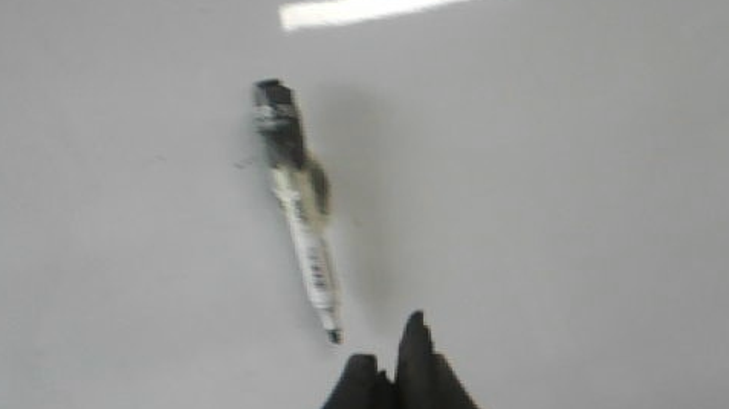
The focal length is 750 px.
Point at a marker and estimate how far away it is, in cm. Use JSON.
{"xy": [298, 179], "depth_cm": 36.3}
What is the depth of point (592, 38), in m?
0.401
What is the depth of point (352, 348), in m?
0.415
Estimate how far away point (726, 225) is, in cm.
43.6
